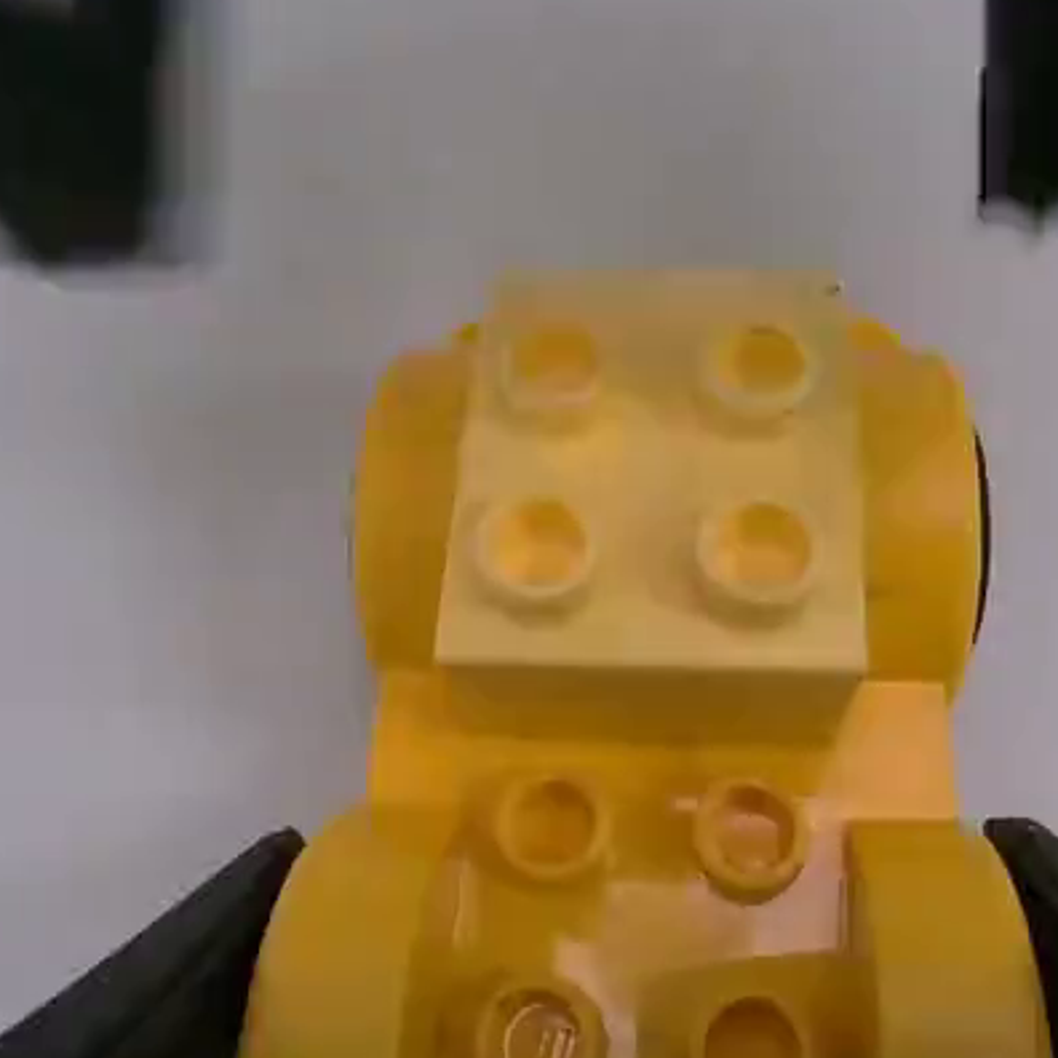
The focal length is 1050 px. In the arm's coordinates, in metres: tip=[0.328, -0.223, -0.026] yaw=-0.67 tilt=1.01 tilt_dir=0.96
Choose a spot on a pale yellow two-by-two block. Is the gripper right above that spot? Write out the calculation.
Pale yellow two-by-two block: at (650, 468)
Going straight down, the gripper lands at: (650, 883)
Gap right in the image: about 0.003 m
Gap up in the image: about 0.025 m
Image right, in the arm's axes = (cos(yaw), sin(yaw)) = (cos(-0.67), sin(-0.67)) = (0.784, -0.621)
Image up, in the arm's axes = (-sin(yaw), cos(yaw)) = (0.621, 0.784)
Move = gap right * image right + gap up * image up = 0.003 * (0.784, -0.621) + 0.025 * (0.621, 0.784) = (0.018, 0.018) m
Target = tip + move = (0.328, -0.223) + (0.018, 0.018) = (0.346, -0.205) m
Length of the move = sqrt(0.018^2 + 0.018^2) = 0.025 m
Lined up (within 0.02 m)? 0.025 >= 0.02, so no
